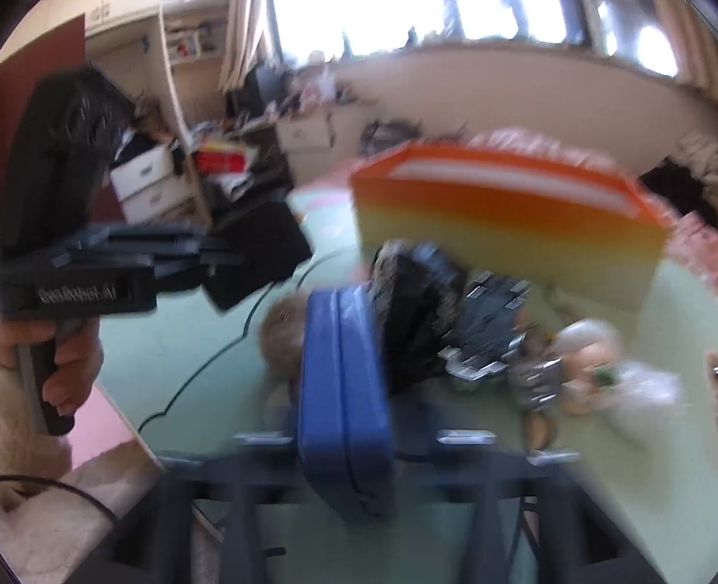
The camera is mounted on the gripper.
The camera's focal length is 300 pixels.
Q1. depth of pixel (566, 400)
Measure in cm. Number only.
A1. 10.9

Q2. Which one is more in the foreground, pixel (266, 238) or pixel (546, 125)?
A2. pixel (266, 238)

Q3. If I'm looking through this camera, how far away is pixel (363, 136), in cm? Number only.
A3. 136.7

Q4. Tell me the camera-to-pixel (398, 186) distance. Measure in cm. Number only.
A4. 19.8

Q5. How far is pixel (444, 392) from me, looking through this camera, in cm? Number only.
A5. 13.0

